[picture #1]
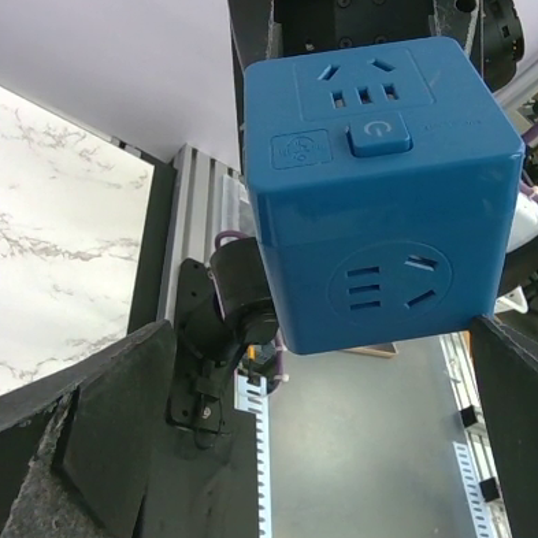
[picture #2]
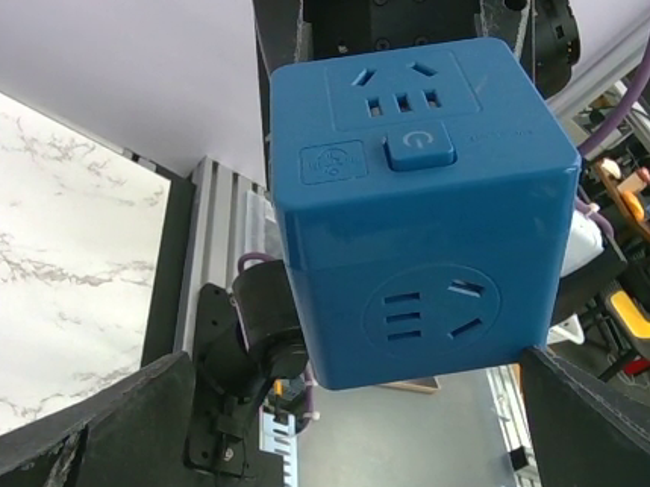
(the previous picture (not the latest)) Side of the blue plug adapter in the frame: right.
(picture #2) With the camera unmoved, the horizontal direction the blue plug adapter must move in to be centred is left.
